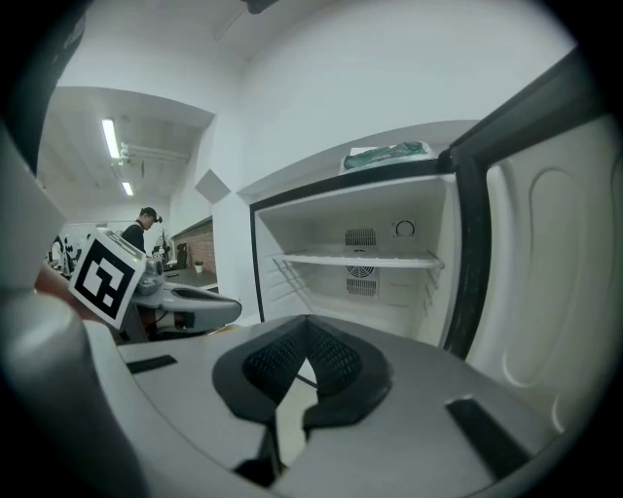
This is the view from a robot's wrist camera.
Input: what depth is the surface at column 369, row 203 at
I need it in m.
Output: 0.265 metres
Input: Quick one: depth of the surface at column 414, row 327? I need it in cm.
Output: 32.9 centimetres
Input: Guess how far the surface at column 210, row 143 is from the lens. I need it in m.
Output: 0.769 metres
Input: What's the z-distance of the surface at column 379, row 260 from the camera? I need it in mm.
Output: 246 millimetres
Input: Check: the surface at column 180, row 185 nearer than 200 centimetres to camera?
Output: Nope
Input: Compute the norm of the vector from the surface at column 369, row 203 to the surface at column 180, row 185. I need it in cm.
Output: 388.8 centimetres
